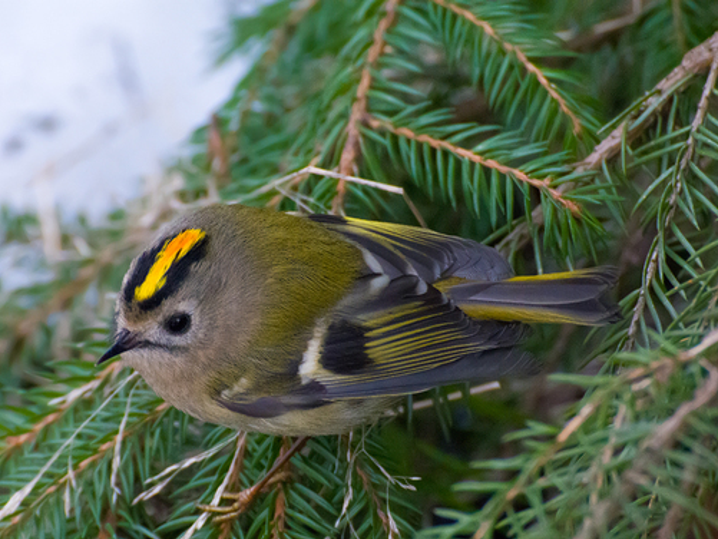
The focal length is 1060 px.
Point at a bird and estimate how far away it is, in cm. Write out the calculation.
Location: (327, 317)
Edges: (116, 321), (615, 308)
Apparent size = sqrt((615 - 116)**2 + (321 - 308)**2) = 499 px
Physical size ~ 8.3 cm
Distance from the camera = focal length * physical size / apparent size = 1060 * 8.3 / 499 = 17.6 cm
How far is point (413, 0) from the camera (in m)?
0.186
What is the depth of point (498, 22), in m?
0.174
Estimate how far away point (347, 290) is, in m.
0.180
